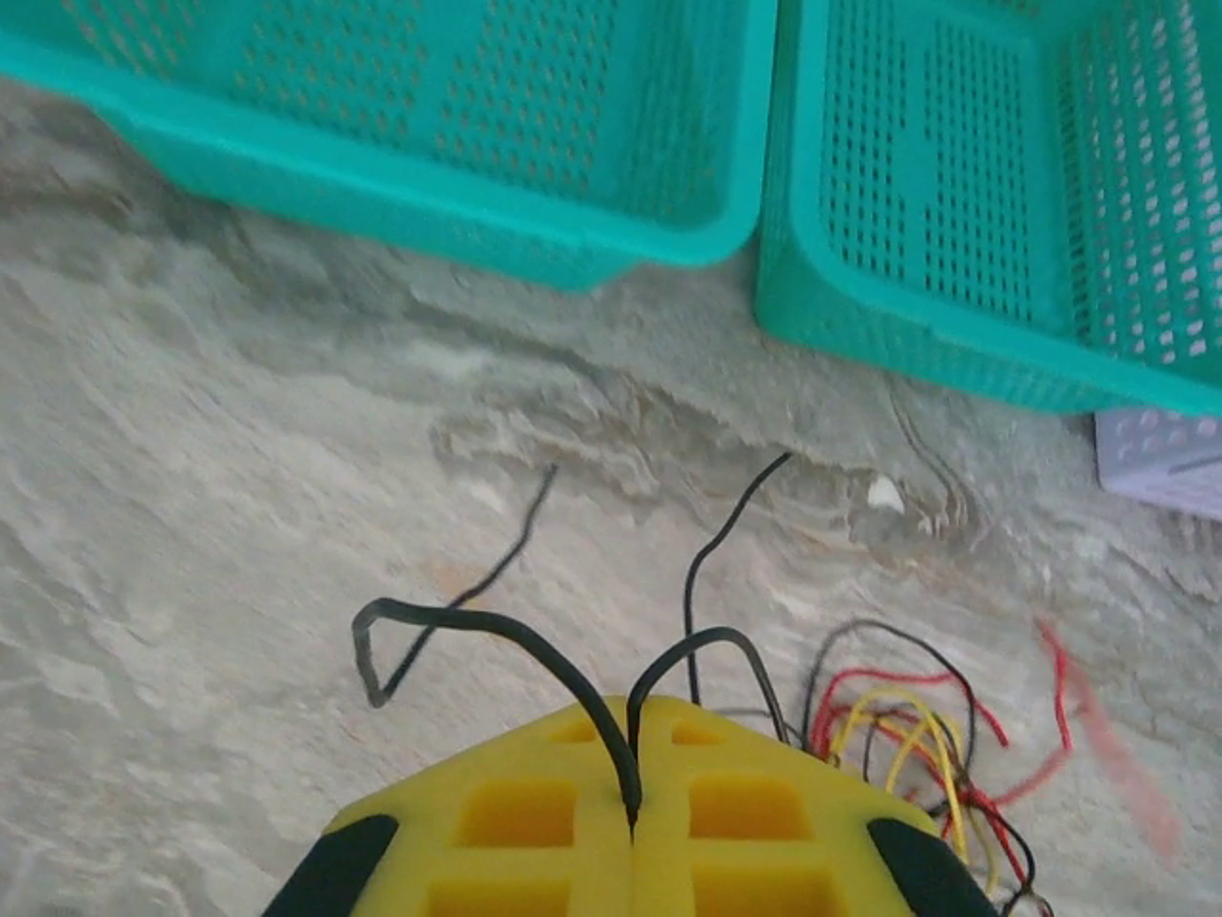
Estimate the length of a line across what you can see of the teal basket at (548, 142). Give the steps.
True size ≈ 23.5 cm
Edges: (134, 144), (764, 144)
Size in the image = 764 - 134 = 630 px
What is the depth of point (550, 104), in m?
0.380
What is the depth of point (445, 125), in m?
0.360
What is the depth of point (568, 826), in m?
0.070
